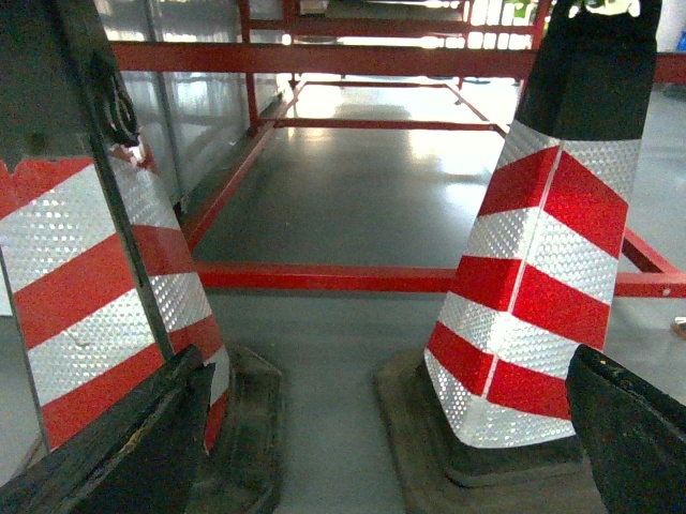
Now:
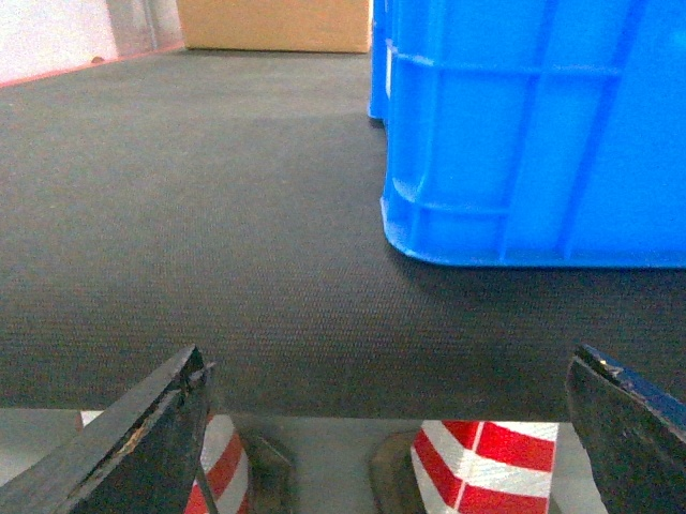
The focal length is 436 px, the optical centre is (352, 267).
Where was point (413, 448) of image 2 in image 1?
[426, 351]
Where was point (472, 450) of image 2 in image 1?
[507, 311]
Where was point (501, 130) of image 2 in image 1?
out of view
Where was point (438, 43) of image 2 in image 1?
out of view
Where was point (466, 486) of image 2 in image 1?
[499, 363]
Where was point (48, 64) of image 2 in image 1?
out of view
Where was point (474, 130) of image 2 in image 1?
out of view
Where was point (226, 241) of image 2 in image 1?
out of view
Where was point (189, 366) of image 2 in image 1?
on the gripper
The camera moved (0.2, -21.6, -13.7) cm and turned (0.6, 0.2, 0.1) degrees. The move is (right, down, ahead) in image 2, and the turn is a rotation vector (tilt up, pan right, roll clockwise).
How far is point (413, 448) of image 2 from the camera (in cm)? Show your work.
Same point in image 1: (426, 351)
Lens distortion: small
Without the rotation = (426, 351) rotated by (-0.6, -0.2, -0.1) degrees = (425, 356)
Disparity in y = 356 - 448 = -92 px
Pixels from centre = 356 - 267 = 89 px
Depth = (focal length * move down - pixels from centre * move ahead) / disparity = (436 * (-21.6) - 89 * (-13.7)) / (-92) = (-9417.6 - (-1219.3)) / (-92) = -8198.3 / (-92) = 89.1 cm
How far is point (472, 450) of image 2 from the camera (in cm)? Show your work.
Same point in image 1: (507, 311)
Lens distortion: small
Without the rotation = (507, 311) rotated by (-0.6, -0.2, -0.1) degrees = (506, 315)
Disparity in y = 315 - 450 = -135 px
Pixels from centre = 315 - 267 = 48 px
Depth = (focal length * move down - pixels from centre * move ahead) / disparity = (436 * (-21.6) - 48 * (-13.7)) / (-135) = (-9417.6 - (-657.6)) / (-135) = -8760 / (-135) = 64.9 cm
